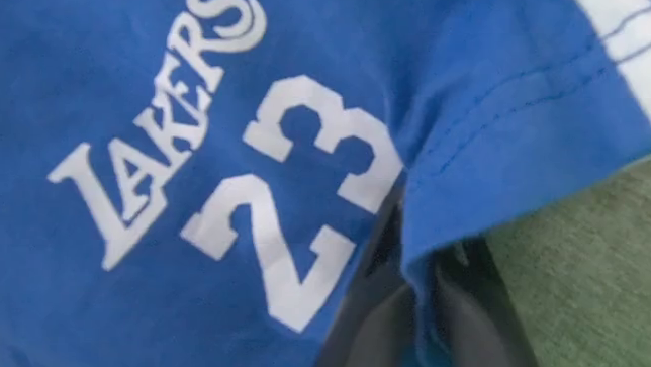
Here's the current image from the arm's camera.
Checking: how far is the surface at column 283, row 50 from the surface at column 618, row 17? A rough figure will do. Answer in a sentence. -> distance from the surface at column 283, row 50 to the surface at column 618, row 17 is roughly 7 centimetres
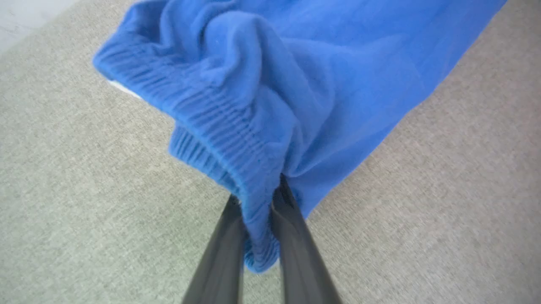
Checking: how far is the surface at column 74, row 98 from the surface at column 68, row 46? A rough figure will do. Answer in a sentence. -> distance from the surface at column 74, row 98 to the surface at column 68, row 46 is roughly 6 centimetres
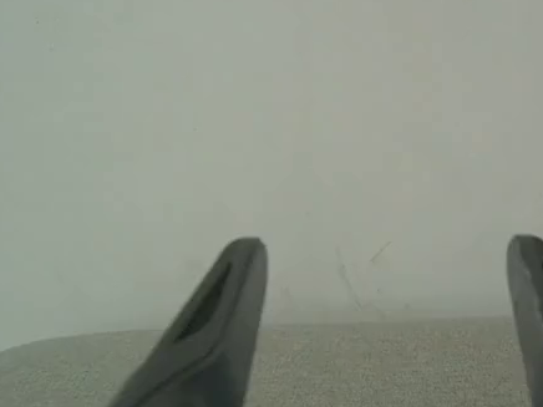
Checking: how far is the surface at column 47, row 178 from the surface at column 380, row 249? A rough figure will do. Answer in a sentence. -> distance from the surface at column 47, row 178 to the surface at column 380, row 249 is roughly 31 centimetres
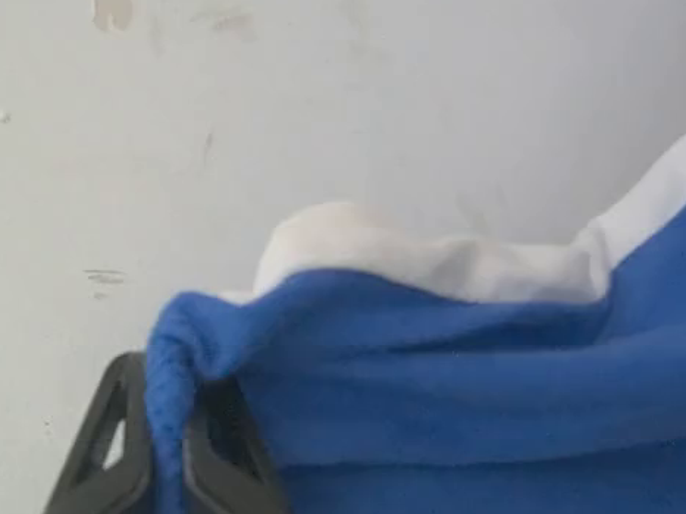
Checking: how far is the surface at column 407, row 146 from the surface at column 323, row 75? A rough figure will do. Answer in a sentence. -> distance from the surface at column 407, row 146 to the surface at column 323, row 75 is roughly 5 centimetres
